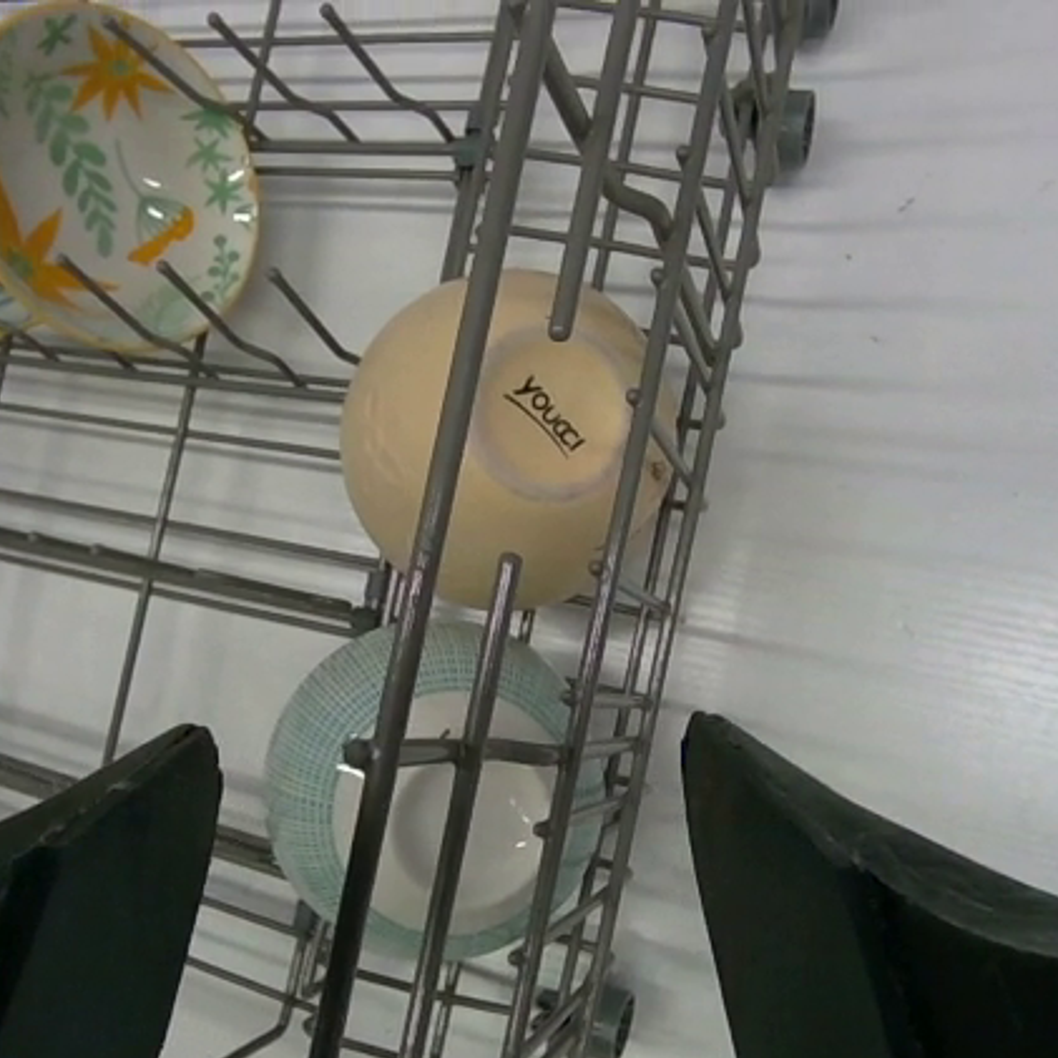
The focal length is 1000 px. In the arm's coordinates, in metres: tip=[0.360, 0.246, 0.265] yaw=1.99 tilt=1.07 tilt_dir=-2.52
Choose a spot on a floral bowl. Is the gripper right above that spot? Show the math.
Floral bowl: at (96, 177)
Spot straight below the gripper: (579, 746)
Offset right in the picture ~ -0.215 m
Offset up in the picture ~ 0.234 m
Picture right, in the arm's axes = (cos(yaw), sin(yaw)) = (cos(1.99), sin(1.99)) = (-0.407, 0.913)
Picture up, in the arm's axes = (-sin(yaw), cos(yaw)) = (-0.913, -0.407)
Move = offset right * picture right + offset up * picture up = -0.215 * (-0.407, 0.913) + 0.234 * (-0.913, -0.407) = (-0.126, -0.292) m
Goal = tip + move = (0.360, 0.246) + (-0.126, -0.292) = (0.234, -0.046) m
Length of the move = sqrt((-0.126)**2 + (-0.292)**2) = 0.318 m
Lined up (within 0.02 m)? 0.318 >= 0.02, so no
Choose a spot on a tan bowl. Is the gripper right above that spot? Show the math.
Tan bowl: at (549, 428)
Spot straight below the gripper: (579, 746)
Offset right in the picture ~ -0.017 m
Offset up in the picture ~ 0.087 m
Picture right, in the arm's axes = (cos(yaw), sin(yaw)) = (cos(1.99), sin(1.99)) = (-0.407, 0.913)
Picture up, in the arm's axes = (-sin(yaw), cos(yaw)) = (-0.913, -0.407)
Move = offset right * picture right + offset up * picture up = -0.017 * (-0.407, 0.913) + 0.087 * (-0.913, -0.407) = (-0.073, -0.051) m
Goal = tip + move = (0.360, 0.246) + (-0.073, -0.051) = (0.287, 0.195) m
Length of the move = sqrt((-0.073)**2 + (-0.051)**2) = 0.089 m
Lined up (within 0.02 m)? 0.089 >= 0.02, so no
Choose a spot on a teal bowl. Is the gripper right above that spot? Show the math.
Teal bowl: at (332, 709)
Spot straight below the gripper: (579, 746)
Offset right in the picture ~ -0.091 m
Offset up in the picture ~ 0.014 m
Picture right, in the arm's axes = (cos(yaw), sin(yaw)) = (cos(1.99), sin(1.99)) = (-0.407, 0.913)
Picture up, in the arm's axes = (-sin(yaw), cos(yaw)) = (-0.913, -0.407)
Move = offset right * picture right + offset up * picture up = -0.091 * (-0.407, 0.913) + 0.014 * (-0.913, -0.407) = (0.024, -0.089) m
Goal = tip + move = (0.360, 0.246) + (0.024, -0.089) = (0.384, 0.157) m
Length of the move = sqrt(0.024**2 + (-0.089)**2) = 0.092 m
Lined up (within 0.02 m)? 0.092 >= 0.02, so no
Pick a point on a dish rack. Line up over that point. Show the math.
Dish rack: at (606, 101)
Spot straight below the gripper: (579, 746)
Offset right in the picture ~ 0.022 m
Offset up in the picture ~ 0.118 m
Picture right, in the arm's axes = (cos(yaw), sin(yaw)) = (cos(1.99), sin(1.99)) = (-0.407, 0.913)
Picture up, in the arm's axes = (-sin(yaw), cos(yaw)) = (-0.913, -0.407)
Move = offset right * picture right + offset up * picture up = 0.022 * (-0.407, 0.913) + 0.118 * (-0.913, -0.407) = (-0.117, -0.028) m
Goal = tip + move = (0.360, 0.246) + (-0.117, -0.028) = (0.243, 0.218) m
Length of the move = sqrt((-0.117)**2 + (-0.028)**2) = 0.120 m
Lined up before the move (within 0.02 m)? 0.120 >= 0.02, so no
